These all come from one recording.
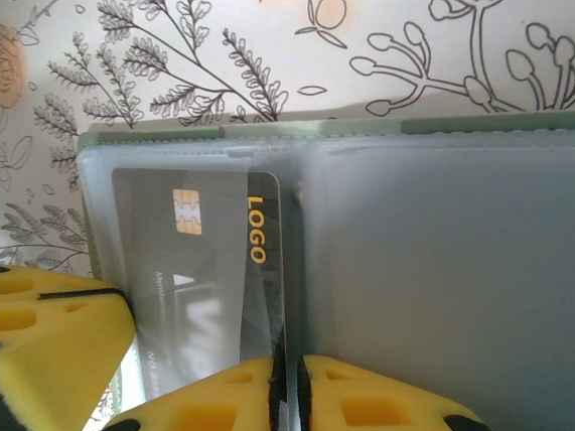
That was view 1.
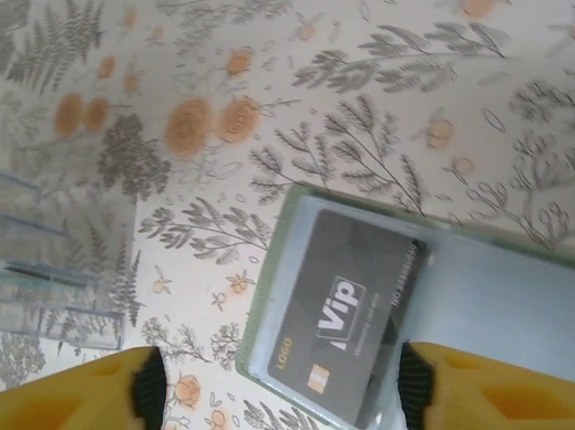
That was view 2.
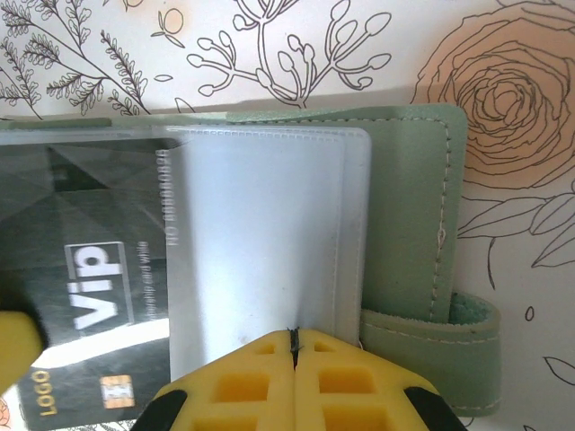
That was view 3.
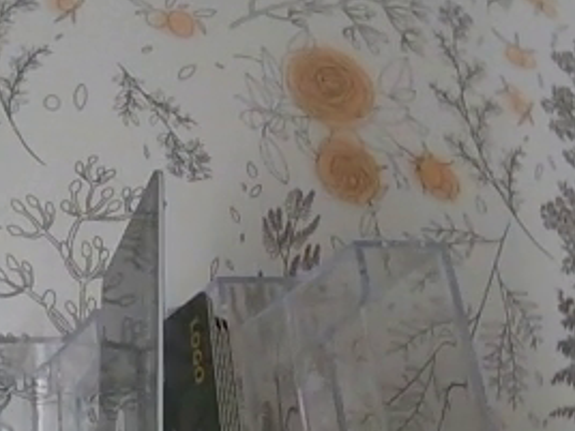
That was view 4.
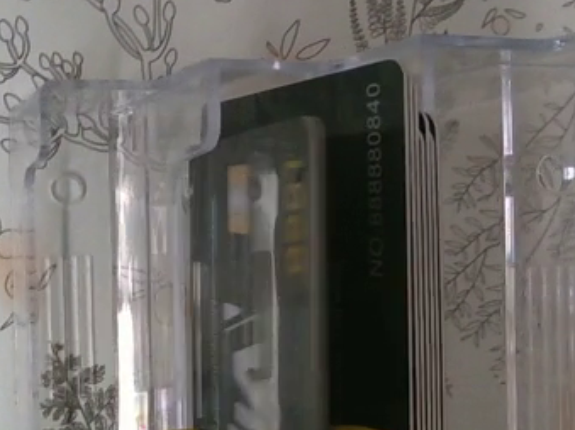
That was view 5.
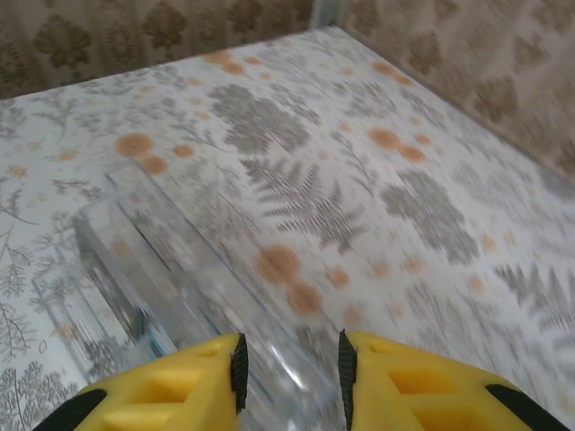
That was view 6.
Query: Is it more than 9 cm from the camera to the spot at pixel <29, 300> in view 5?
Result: yes
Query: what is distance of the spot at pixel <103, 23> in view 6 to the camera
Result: around 47.6 cm
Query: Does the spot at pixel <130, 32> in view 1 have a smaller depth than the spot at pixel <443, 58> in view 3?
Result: no
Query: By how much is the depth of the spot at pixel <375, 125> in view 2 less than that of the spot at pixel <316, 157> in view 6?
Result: 20.3 cm
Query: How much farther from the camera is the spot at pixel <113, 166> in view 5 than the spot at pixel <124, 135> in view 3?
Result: 5.6 cm
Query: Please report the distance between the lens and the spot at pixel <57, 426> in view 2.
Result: around 7.1 cm
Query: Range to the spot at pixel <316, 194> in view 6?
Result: around 38.0 cm
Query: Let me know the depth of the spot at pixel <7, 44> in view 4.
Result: around 29.6 cm
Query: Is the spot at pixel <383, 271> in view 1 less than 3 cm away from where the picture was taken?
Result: no
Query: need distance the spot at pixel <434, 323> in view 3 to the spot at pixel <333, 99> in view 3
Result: around 5.8 cm
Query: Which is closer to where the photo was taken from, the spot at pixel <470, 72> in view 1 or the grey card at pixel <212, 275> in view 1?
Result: the spot at pixel <470, 72> in view 1
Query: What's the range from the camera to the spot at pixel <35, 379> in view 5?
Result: around 14.3 cm
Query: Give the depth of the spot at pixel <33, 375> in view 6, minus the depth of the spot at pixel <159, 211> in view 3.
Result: 14.5 cm
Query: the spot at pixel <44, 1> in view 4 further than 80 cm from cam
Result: no
